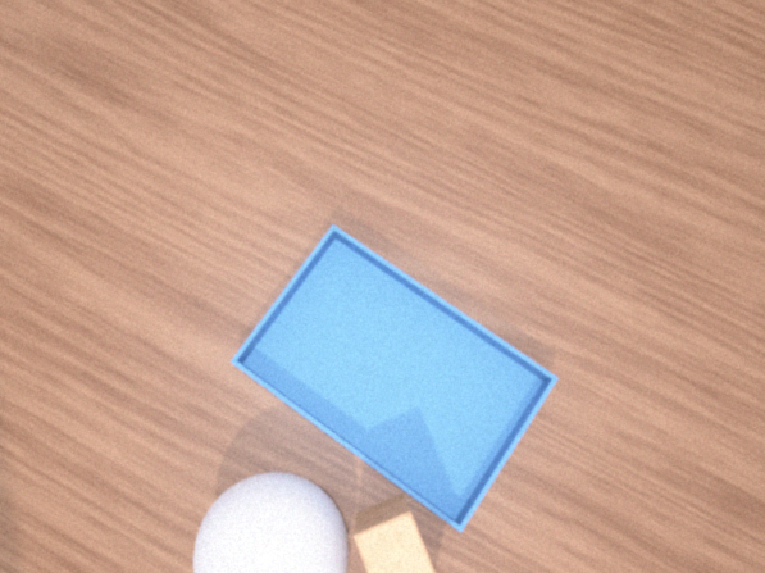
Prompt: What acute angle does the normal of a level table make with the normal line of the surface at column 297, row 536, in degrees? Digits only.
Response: 34

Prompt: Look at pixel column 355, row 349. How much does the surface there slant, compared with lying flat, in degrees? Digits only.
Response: 0

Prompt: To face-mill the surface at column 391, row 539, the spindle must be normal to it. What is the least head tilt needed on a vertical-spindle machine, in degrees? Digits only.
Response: 0

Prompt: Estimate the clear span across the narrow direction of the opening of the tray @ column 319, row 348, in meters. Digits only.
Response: 0.069

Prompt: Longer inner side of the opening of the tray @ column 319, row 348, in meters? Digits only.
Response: 0.111

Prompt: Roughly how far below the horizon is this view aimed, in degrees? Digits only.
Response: 79

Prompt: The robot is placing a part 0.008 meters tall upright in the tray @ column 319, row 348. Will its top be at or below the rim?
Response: Yes

